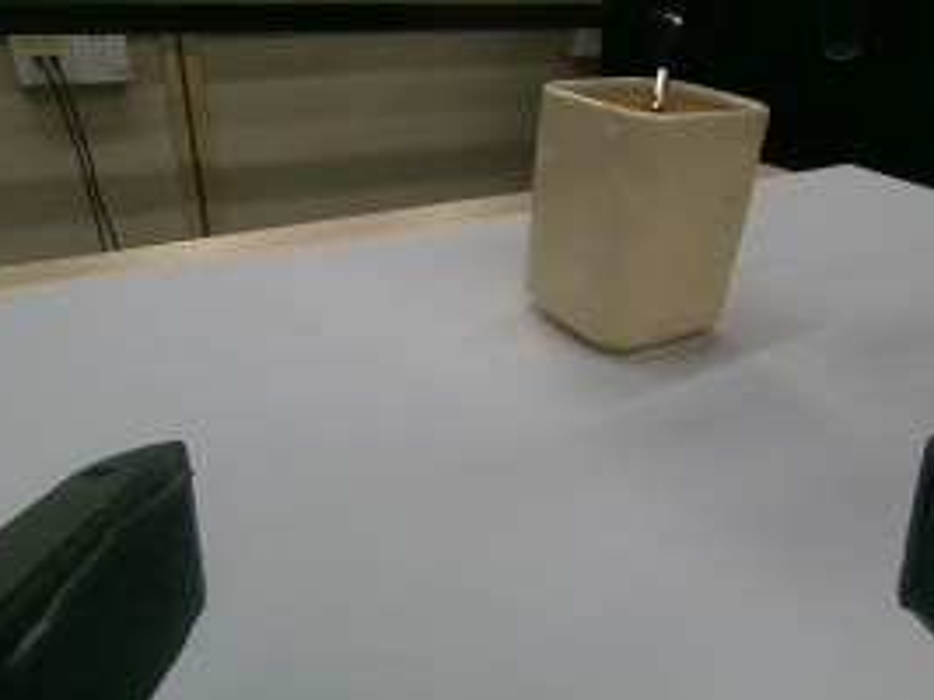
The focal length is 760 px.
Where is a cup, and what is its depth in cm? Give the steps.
Pixel: (641, 211)
Edges: (623, 347), (653, 114)
Size in the image = sqrt((653 - 623)^2 + (347 - 114)^2) = 235 px
Physical size ≈ 10.1 cm
Distance = focal length * physical size / size in the image = 760 * 10.1 / 235 = 32.7 cm
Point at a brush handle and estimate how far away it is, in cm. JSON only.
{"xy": [662, 82], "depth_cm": 36.7}
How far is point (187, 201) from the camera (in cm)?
145.6
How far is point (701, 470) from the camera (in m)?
0.287
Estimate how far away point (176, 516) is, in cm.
8.1
